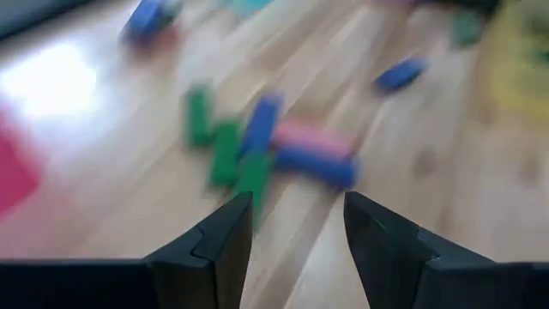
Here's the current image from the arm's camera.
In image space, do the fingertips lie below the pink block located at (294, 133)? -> Yes.
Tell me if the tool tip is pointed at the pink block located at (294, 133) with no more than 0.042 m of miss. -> yes
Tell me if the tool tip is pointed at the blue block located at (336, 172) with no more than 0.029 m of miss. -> no
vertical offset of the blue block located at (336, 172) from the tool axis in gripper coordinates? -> For the arm to point straight at the blue block located at (336, 172), its up/down shift in gripper coordinates is 0.043 m down.
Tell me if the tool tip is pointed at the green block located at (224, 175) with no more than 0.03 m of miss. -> no
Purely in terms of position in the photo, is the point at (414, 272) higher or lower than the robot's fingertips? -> In the photo, the point at (414, 272) appears lower than the robot's fingertips.
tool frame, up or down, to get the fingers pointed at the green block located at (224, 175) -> In the gripper's frame, pointing straight at the green block located at (224, 175) requires the gripper to move down.
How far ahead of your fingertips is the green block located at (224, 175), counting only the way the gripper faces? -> Ignoring sideways offset, the green block located at (224, 175) is ahead of the fingertips along the gripper's pointing direction by 0.120 m.
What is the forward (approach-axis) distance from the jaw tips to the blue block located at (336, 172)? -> Only counting the approach direction, the blue block located at (336, 172) is forward of the fingertip plane by 0.135 m.
